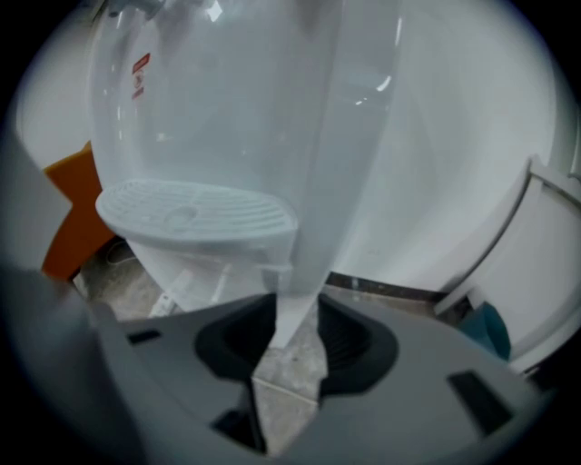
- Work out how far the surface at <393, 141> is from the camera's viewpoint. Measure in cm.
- 22.1 cm
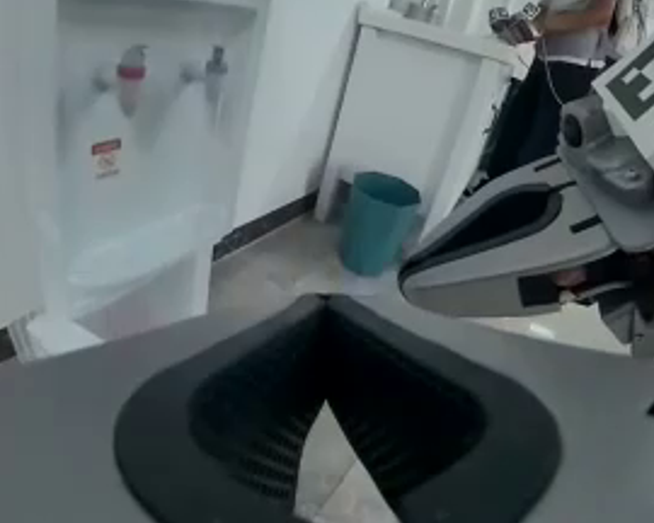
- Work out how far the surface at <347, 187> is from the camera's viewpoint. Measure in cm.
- 132.4 cm
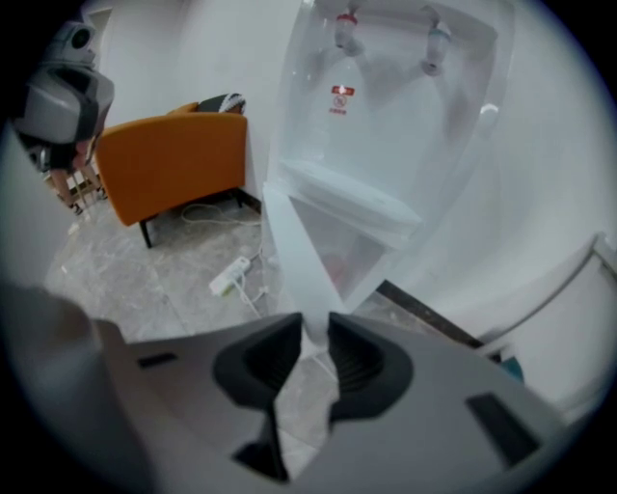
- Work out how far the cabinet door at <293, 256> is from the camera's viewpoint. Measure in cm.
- 14.2 cm
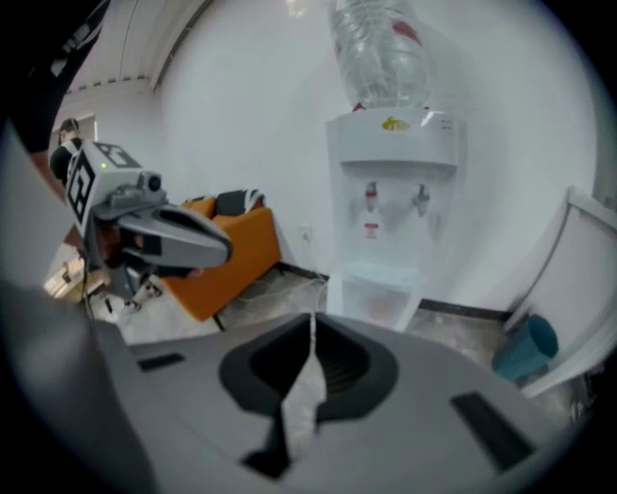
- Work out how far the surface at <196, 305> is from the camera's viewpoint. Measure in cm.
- 53.1 cm
